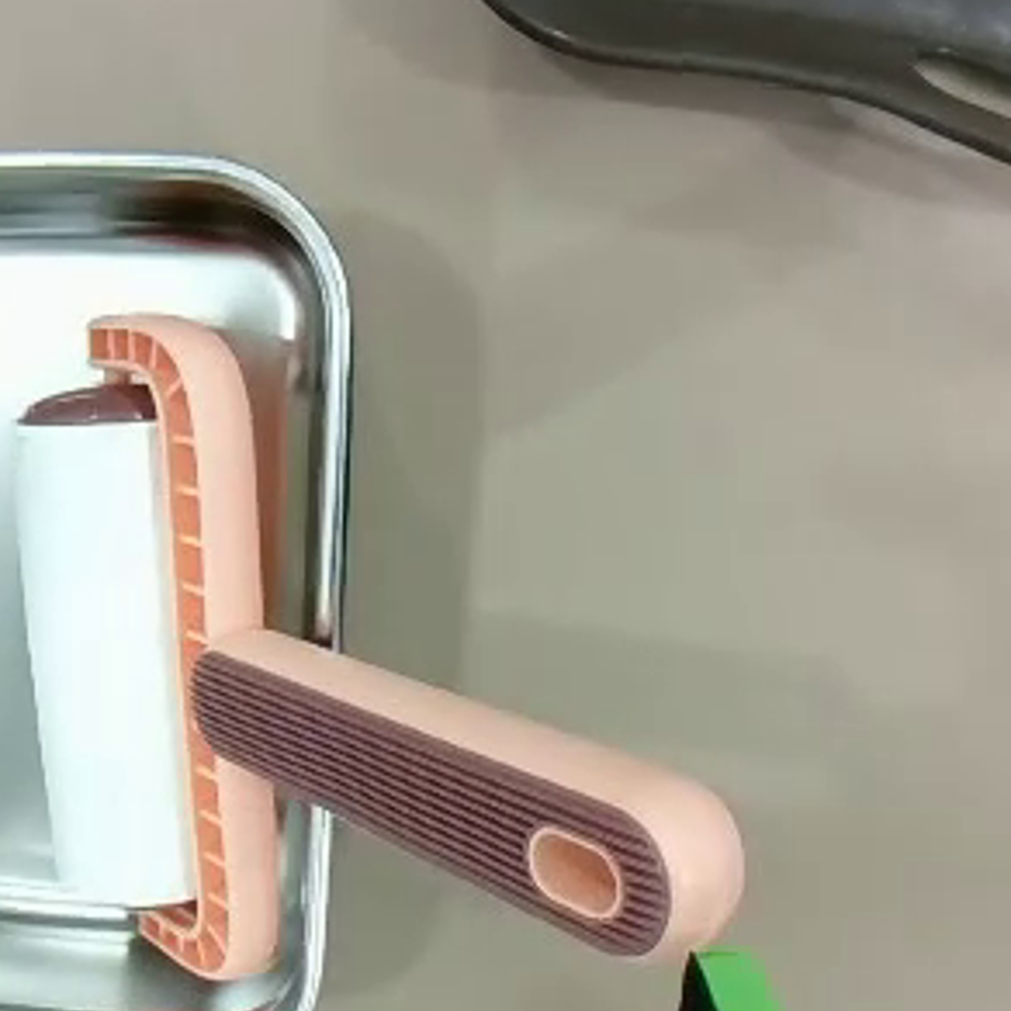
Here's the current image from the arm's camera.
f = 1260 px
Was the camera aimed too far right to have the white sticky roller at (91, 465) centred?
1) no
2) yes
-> 2)
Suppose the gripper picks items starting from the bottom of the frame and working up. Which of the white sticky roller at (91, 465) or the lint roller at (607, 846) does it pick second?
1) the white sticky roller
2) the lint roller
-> 1)
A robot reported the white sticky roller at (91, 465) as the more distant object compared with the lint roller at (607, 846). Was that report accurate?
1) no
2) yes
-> 2)
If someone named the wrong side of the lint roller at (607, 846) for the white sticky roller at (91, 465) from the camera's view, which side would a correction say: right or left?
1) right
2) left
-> 2)
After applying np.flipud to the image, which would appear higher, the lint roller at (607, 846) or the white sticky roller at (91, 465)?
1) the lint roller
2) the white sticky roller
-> 1)
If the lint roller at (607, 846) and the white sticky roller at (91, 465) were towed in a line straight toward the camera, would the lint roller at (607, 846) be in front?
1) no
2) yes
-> 2)
